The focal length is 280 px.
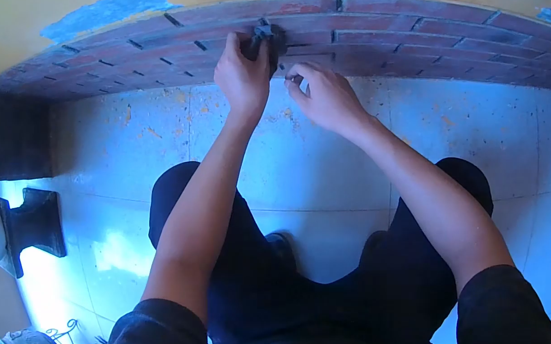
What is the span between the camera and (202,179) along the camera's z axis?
37.9cm

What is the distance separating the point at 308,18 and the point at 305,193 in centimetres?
48.5

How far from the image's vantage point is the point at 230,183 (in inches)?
15.72

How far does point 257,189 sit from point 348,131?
0.468m

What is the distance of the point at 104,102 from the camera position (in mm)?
863

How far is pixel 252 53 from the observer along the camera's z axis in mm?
410

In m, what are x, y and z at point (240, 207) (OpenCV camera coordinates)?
(-0.065, 0.066, 0.512)

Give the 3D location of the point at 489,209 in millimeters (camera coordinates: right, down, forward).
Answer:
(383, 80, 386)

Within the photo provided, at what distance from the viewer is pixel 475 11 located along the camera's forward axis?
10.96 inches

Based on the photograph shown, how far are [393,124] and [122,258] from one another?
1.052 metres

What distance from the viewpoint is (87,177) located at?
0.903 meters

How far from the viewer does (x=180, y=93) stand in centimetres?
82.1

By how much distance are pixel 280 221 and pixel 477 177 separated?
54.7 centimetres

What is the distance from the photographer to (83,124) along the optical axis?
878 mm

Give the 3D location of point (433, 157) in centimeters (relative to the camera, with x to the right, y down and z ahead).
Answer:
(45.2, -3.3, 70.2)

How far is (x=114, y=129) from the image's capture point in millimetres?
864
